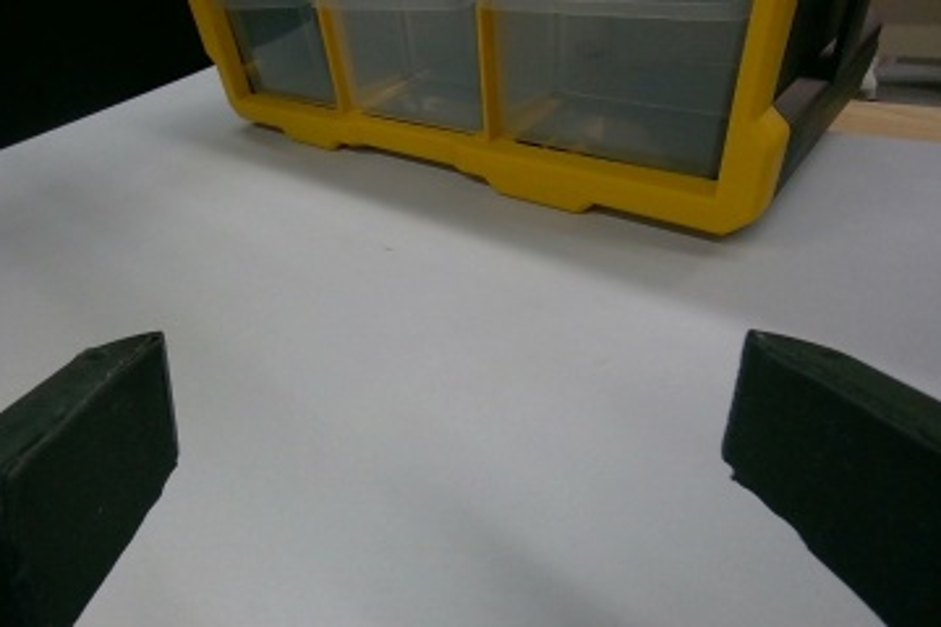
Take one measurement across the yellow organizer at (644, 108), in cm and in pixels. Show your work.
True size: about 38.2 cm
Opposite edges: (241, 117), (832, 117)
Size in the image = 832 - 241 = 591 px
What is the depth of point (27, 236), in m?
0.375
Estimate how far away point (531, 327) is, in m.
0.224
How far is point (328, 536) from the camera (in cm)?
16.9
